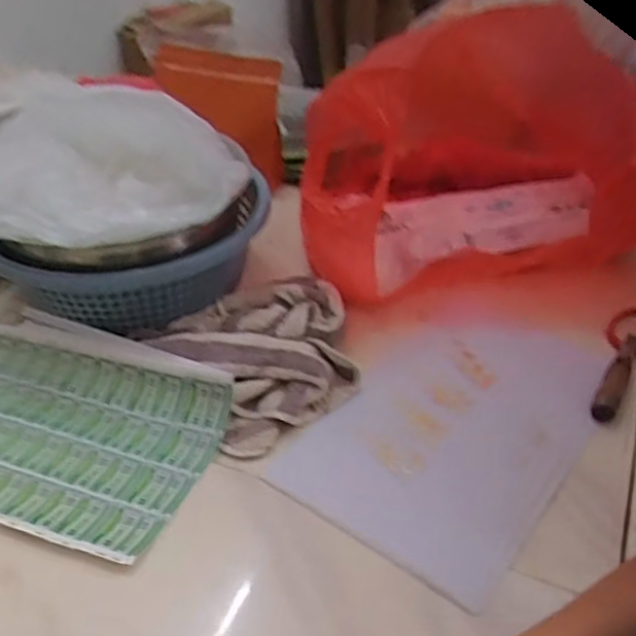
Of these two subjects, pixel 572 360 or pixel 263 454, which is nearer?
pixel 263 454

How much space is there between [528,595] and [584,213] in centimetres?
53.6

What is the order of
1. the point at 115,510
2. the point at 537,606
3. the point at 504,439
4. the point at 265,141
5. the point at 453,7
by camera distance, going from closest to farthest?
the point at 537,606
the point at 115,510
the point at 504,439
the point at 265,141
the point at 453,7

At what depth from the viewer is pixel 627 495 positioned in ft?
1.842

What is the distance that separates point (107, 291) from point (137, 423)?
0.432ft

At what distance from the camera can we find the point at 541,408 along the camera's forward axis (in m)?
0.650

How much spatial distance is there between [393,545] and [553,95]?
713 millimetres

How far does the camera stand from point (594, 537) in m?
0.534

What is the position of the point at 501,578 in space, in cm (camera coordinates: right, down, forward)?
(14.0, 19.9, 50.3)

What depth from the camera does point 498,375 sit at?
0.701 m

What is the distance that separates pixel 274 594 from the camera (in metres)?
0.493

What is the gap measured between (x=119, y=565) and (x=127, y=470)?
0.327 ft

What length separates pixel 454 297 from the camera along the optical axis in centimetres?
76.0

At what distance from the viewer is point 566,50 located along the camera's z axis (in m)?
0.873

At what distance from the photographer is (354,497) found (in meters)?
0.563

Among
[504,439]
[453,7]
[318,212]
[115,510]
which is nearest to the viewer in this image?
[115,510]

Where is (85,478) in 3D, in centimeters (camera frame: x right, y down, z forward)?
(-20.0, 13.8, 58.1)

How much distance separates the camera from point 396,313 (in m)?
0.757

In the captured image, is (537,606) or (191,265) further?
(191,265)

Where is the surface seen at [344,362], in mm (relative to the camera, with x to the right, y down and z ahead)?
(26, 45, 667)

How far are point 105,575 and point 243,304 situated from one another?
317mm

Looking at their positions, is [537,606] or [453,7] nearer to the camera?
[537,606]

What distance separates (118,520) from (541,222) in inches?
24.77
